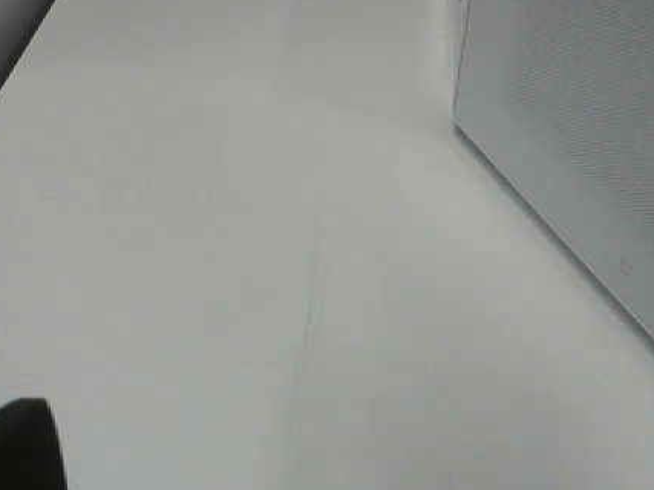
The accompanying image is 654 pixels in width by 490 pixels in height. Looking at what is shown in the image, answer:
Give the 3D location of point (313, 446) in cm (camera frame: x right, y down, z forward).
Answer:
(-0.7, 10.6, 39.7)

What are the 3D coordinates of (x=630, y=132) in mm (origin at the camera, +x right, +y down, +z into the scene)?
(160, -59, 392)

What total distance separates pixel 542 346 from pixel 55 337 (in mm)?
283

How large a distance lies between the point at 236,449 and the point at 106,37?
41.4 centimetres

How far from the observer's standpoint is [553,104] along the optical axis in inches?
18.04

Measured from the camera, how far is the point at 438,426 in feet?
1.32

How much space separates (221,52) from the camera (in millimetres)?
644

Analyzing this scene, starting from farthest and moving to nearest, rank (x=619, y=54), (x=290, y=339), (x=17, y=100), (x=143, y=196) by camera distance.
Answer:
(x=17, y=100), (x=143, y=196), (x=290, y=339), (x=619, y=54)

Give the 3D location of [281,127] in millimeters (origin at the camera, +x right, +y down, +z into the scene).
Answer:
(-34, -88, 574)

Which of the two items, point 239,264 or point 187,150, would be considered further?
point 187,150

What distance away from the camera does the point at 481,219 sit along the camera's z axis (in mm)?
500

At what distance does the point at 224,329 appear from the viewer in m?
0.45

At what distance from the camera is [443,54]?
62.9cm

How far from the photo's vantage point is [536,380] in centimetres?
41.6

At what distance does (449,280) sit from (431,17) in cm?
30.1

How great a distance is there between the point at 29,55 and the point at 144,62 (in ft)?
0.32

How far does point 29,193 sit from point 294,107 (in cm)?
20.0

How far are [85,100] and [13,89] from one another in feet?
0.20

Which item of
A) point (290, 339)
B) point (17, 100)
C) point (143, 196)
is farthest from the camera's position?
point (17, 100)

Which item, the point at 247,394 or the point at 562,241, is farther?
the point at 562,241

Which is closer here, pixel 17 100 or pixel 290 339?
pixel 290 339

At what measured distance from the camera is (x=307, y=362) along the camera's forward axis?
1.418 feet

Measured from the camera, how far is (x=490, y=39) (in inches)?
19.23
